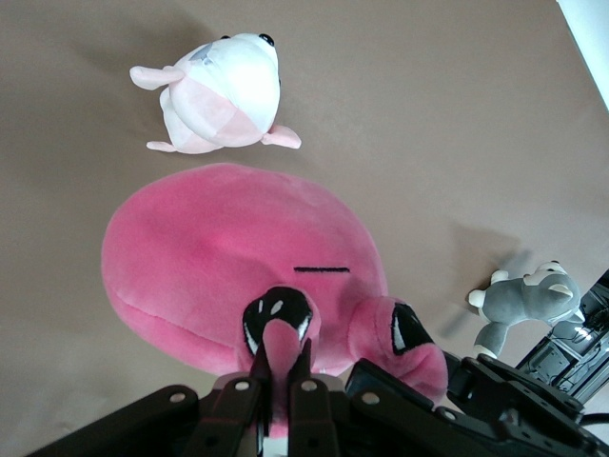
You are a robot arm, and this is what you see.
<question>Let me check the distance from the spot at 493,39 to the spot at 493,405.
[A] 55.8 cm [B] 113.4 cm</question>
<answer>A</answer>
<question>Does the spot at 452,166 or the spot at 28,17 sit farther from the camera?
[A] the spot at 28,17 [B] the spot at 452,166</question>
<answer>B</answer>
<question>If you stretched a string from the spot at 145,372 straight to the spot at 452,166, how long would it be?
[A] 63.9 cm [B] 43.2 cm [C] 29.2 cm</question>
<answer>A</answer>
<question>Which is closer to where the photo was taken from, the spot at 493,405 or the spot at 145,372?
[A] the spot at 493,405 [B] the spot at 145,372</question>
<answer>A</answer>
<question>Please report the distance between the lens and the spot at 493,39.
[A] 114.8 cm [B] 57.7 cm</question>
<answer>B</answer>
